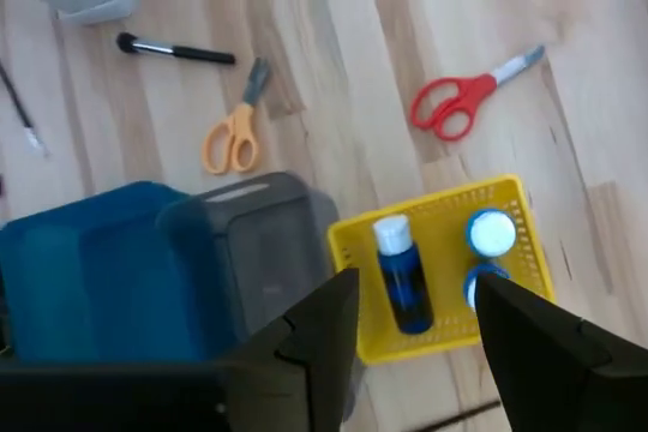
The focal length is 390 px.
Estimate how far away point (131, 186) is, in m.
0.341
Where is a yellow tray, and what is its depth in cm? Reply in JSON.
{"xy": [442, 340], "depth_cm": 29.9}
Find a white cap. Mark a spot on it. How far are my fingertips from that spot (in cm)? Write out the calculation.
Where the fingertips would meet: at (419, 284), depth ≈ 10.9 cm
White cap: at (390, 227), depth ≈ 29.5 cm
Ahead = object depth - fingertip depth = 29.5 - 10.9 = 18.6 cm
Right of the fingertips ≈ -0.4 cm
Down from the fingertips ≈ -1.2 cm
Distance = sqrt(ahead^2 + right^2 + down^2) = sqrt(18.6^2 + (-0.4)^2 + (-1.2)^2) = 18.6 cm
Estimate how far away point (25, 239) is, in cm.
40.0
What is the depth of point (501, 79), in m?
0.338
